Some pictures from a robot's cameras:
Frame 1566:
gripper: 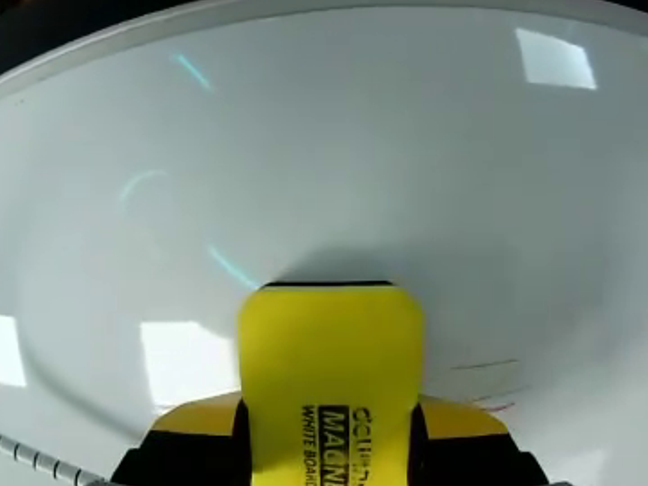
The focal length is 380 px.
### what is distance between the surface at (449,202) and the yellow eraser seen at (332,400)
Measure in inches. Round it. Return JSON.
{"value_in": 3}

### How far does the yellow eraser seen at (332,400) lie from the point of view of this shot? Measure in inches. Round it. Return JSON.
{"value_in": 3}

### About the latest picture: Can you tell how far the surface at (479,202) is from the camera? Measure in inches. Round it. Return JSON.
{"value_in": 5}

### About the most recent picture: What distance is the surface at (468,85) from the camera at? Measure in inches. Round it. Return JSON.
{"value_in": 5}

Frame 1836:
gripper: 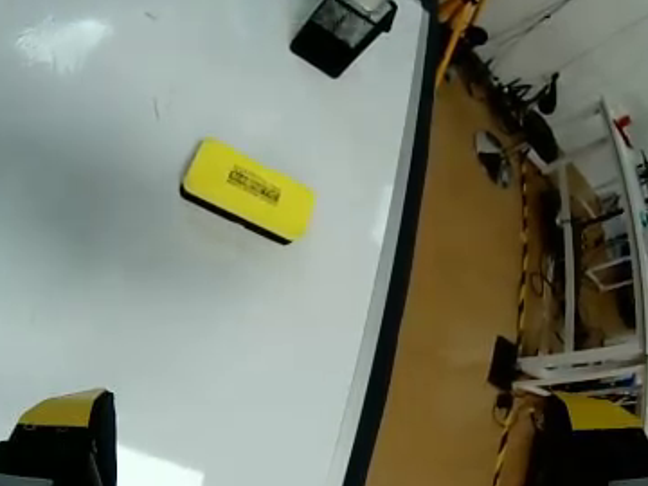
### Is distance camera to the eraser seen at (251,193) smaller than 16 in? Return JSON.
{"value": true}

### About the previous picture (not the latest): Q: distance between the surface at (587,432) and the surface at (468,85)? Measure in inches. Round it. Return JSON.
{"value_in": 6}

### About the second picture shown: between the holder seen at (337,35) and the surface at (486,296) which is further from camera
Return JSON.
{"value": "surface at (486,296)"}

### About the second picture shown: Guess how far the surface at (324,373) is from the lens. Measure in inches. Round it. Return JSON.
{"value_in": 12}

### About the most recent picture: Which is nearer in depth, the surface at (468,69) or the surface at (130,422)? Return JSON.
{"value": "surface at (130,422)"}

